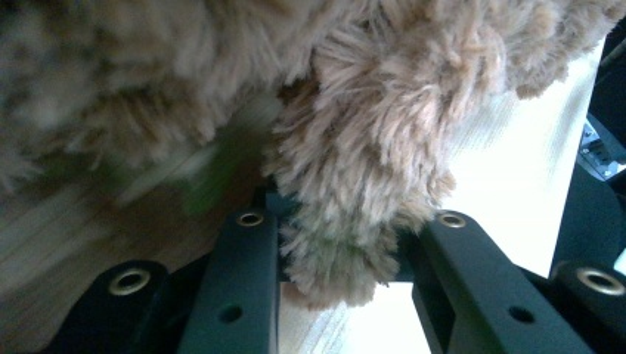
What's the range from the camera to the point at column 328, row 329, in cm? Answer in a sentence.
The camera is separated from the point at column 328, row 329 by 10.6 centimetres.
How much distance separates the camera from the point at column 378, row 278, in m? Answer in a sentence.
The range from the camera to the point at column 378, row 278 is 0.081 metres.
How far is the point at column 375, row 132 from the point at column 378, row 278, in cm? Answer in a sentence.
The real-world distance between the point at column 375, row 132 and the point at column 378, row 278 is approximately 3.7 centimetres.
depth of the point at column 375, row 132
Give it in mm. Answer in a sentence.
Seen from the camera, the point at column 375, row 132 lies at a depth of 72 millimetres.
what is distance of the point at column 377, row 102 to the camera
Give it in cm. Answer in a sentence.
The depth of the point at column 377, row 102 is 7.2 centimetres.
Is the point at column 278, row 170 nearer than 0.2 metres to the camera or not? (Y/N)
Y
